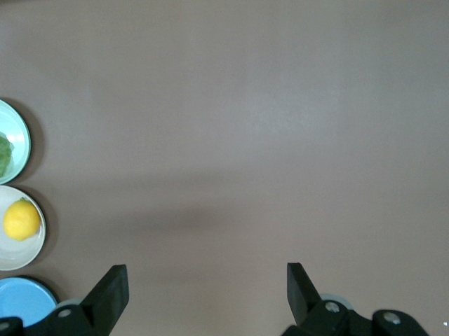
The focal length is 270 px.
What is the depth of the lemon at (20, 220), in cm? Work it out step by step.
Physical size ≈ 8.0 cm
Edge pixels: (12, 204), (28, 237)
Size in the image = √((28 − 12)² + (237 − 204)²) = 37 px
Distance = focal length × physical size / size in the image = 270 × 8.0 / 37 = 58.4 cm
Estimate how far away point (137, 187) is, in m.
0.609
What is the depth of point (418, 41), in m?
0.547
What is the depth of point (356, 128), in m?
0.571
